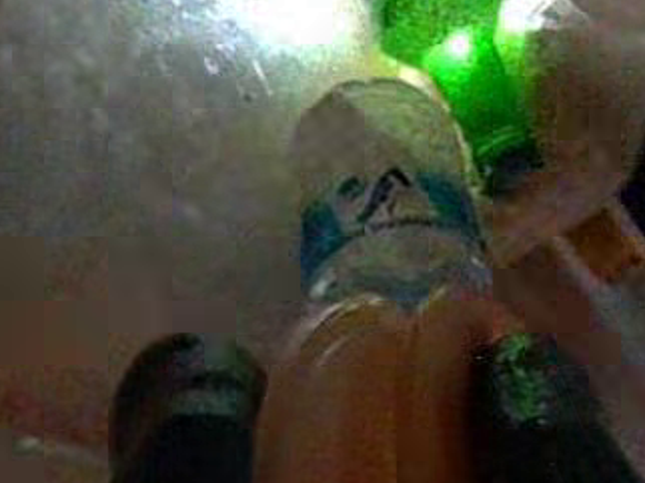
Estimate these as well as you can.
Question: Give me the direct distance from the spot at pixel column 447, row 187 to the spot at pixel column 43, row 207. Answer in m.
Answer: I'd say 0.10 meters.

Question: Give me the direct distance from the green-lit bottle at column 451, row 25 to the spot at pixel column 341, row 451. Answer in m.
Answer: I'd say 0.32 meters.

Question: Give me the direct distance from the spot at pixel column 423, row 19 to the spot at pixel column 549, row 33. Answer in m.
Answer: I'd say 0.06 meters.

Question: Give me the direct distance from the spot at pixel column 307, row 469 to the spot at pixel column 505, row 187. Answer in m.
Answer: I'd say 0.30 meters.

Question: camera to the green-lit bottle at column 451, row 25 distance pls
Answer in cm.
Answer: That's 37 centimeters.

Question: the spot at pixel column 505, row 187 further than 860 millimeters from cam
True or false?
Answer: false

